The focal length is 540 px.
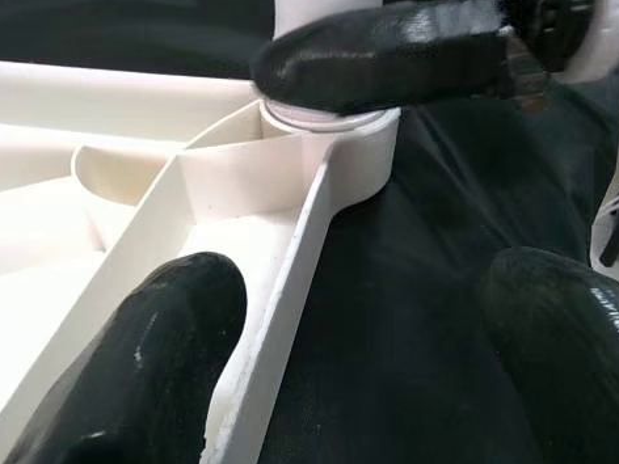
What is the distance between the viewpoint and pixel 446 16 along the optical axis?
129 millimetres

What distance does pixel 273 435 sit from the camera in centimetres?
14.4

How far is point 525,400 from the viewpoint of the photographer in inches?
3.27

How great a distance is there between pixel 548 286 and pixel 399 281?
0.113 meters

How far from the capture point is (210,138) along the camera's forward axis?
0.656 feet

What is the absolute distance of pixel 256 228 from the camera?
19.1cm

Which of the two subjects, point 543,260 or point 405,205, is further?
point 405,205

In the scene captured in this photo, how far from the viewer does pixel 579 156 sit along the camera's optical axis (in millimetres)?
233

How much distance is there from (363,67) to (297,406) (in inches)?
3.70

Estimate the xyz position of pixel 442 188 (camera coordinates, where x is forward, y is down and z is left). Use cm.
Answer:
(21.8, -1.8, -5.5)

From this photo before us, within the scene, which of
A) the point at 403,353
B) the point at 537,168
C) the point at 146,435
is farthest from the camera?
the point at 537,168

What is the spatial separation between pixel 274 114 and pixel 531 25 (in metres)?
0.086

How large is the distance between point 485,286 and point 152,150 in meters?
0.145

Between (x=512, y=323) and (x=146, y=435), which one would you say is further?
(x=512, y=323)

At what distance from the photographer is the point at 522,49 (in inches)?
5.20

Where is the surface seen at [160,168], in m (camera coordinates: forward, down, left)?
(0.199, -0.024, 0.055)

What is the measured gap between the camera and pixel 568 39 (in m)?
0.136

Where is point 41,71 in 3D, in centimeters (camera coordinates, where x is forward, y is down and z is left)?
(21.4, -6.4, 10.7)

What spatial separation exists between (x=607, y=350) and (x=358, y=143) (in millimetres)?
130

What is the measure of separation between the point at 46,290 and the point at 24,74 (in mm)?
97

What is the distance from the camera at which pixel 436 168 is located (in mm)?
223

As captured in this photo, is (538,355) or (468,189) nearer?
(538,355)

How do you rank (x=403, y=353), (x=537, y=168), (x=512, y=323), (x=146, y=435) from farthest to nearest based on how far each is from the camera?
(x=537, y=168) → (x=403, y=353) → (x=512, y=323) → (x=146, y=435)
